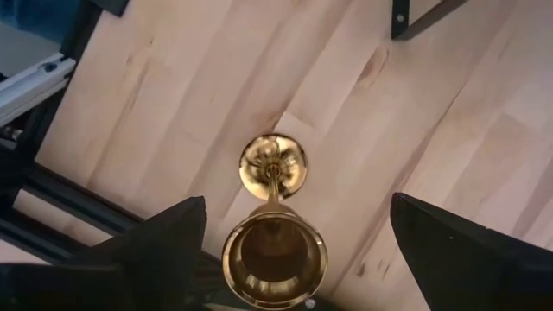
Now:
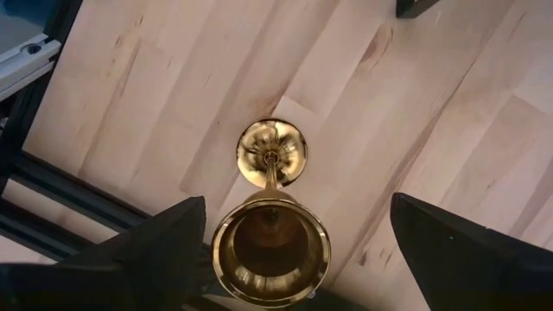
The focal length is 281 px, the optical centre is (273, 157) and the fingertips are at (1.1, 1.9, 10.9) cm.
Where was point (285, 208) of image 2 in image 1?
[287, 221]
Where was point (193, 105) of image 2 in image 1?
[198, 120]
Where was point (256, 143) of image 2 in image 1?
[258, 157]
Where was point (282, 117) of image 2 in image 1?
[283, 132]
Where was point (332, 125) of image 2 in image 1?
[331, 140]
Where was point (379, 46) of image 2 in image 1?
[376, 66]
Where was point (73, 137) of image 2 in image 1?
[83, 150]
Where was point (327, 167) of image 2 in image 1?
[326, 180]
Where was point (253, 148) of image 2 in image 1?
[256, 161]
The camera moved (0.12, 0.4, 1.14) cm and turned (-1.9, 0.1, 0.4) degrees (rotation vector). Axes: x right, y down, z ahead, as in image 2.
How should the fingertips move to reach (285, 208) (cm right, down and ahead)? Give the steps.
Match in image 1: (287, 221)
Lens distortion: small
Without the rotation = (287, 221) rotated by (1.9, -0.1, -0.4) degrees = (287, 211)
Parallax in y = 211 - 208 = 3 px, too small to triangulate
Estimated depth ~ 8.3 cm
Right of the camera = (x - centre x) * depth / focal length = (285 - 273) * 8.3 / 281 = 0.4 cm
Down from the camera = (y - centre y) * depth / focal length = (208 - 157) * 8.3 / 281 = 1.5 cm
Offset = (right, down, depth) - fingertips = (0.4, 1.5, 8.3) - (1.1, 1.9, 10.9) = (-0.7, -0.4, -2.6) cm
Would the fingertips close on that exact spot? maybe
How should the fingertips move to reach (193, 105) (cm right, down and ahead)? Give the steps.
Match in image 1: (198, 120)
Lens distortion: small
Without the rotation = (198, 120) rotated by (1.9, -0.1, -0.4) degrees = (197, 111)
Parallax in y = 111 - 105 = 6 px, too small to triangulate
Estimated depth ~ 25.9 cm
Right of the camera = (x - centre x) * depth / focal length = (193 - 273) * 25.9 / 281 = -7.4 cm
Down from the camera = (y - centre y) * depth / focal length = (105 - 157) * 25.9 / 281 = -4.8 cm
Offset = (right, down, depth) - fingertips = (-7.4, -4.8, 25.9) - (1.1, 1.9, 10.9) = (-8.5, -6.7, 15.0) cm
Would the fingertips close on that exact spot? no
